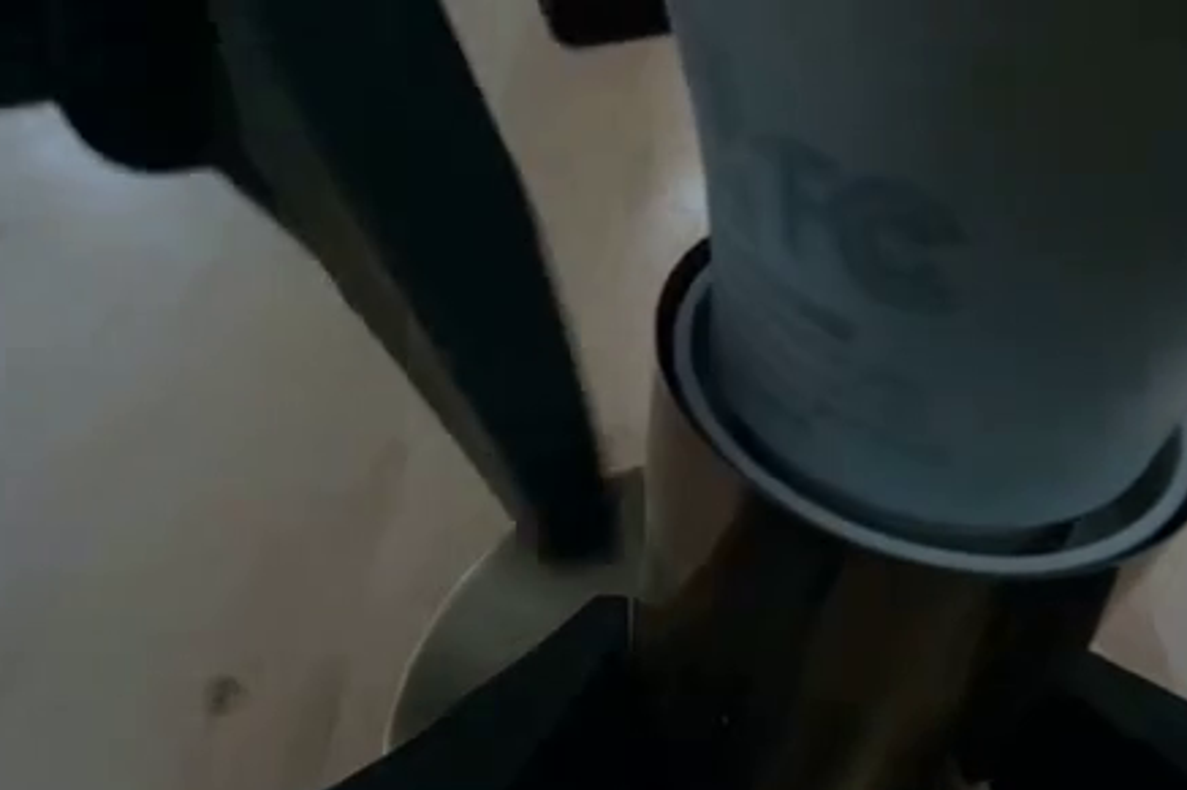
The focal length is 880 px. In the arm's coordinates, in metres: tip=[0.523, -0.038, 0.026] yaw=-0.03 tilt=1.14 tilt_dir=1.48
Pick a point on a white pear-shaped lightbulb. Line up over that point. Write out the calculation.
White pear-shaped lightbulb: at (933, 272)
Going straight down, the gripper lands at: (767, 746)
Offset right in the image ≈ -0.006 m (measured parallel to the ground, though from here the point appears right of the landing spot)
Offset up in the image ≈ -0.021 m (measured parallel to the ground, though from here the point appears above the landing spot)
Image right, in the arm's axes = (cos(yaw), sin(yaw)) = (cos(-0.03), sin(-0.03)) = (1.000, -0.030)
Image up, in the arm's axes = (-sin(yaw), cos(yaw)) = (0.030, 1.000)
Move = offset right × image right + offset up × image up = -0.006 × (1.000, -0.030) + (-0.021) × (0.030, 1.000) = (-0.007, -0.021) m
New position = tip + move = (0.523, -0.038) + (-0.007, -0.021) = (0.516, -0.059) m
Distance to move = √((-0.007)² + (-0.021)²) = 0.022 m
Already lined up (within 0.02 m)? 0.022 ≥ 0.02, so no
